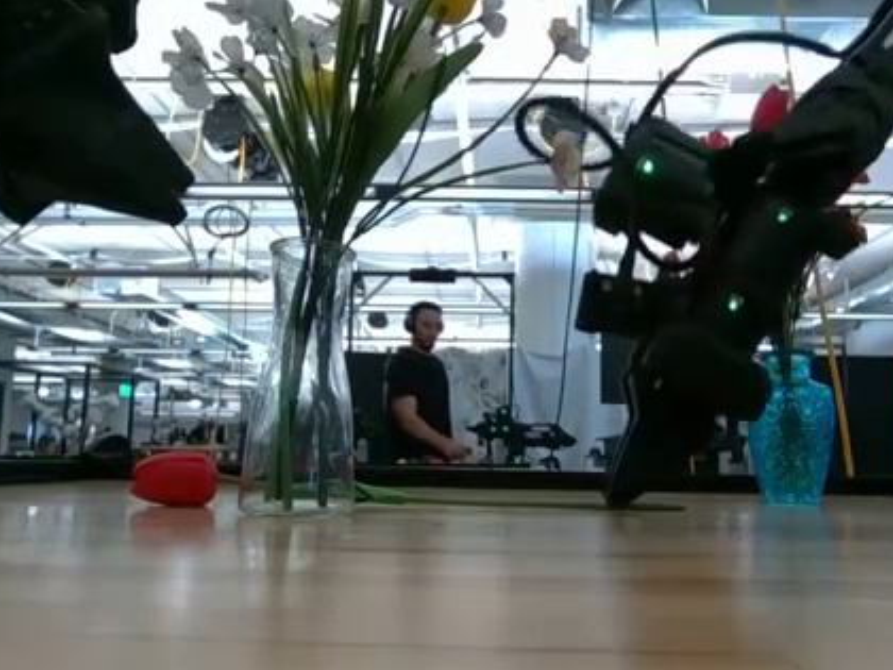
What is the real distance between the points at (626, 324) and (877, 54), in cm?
21.7
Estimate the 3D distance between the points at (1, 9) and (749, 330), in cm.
39.3
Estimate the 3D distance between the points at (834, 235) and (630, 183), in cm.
12.1
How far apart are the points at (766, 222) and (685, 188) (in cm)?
5.0
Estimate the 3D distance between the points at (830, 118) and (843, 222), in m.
0.059
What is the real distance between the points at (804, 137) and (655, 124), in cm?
8.9
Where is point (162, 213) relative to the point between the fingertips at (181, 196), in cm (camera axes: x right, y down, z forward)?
-1.3, 0.7, 0.8
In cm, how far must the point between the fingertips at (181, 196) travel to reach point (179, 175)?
2.0
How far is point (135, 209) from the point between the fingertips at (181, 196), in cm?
2.9
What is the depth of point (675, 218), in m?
0.415
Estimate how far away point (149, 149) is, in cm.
32.4
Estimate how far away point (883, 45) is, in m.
0.407
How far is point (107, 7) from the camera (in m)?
0.357
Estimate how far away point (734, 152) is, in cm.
40.5
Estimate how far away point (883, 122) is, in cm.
39.1
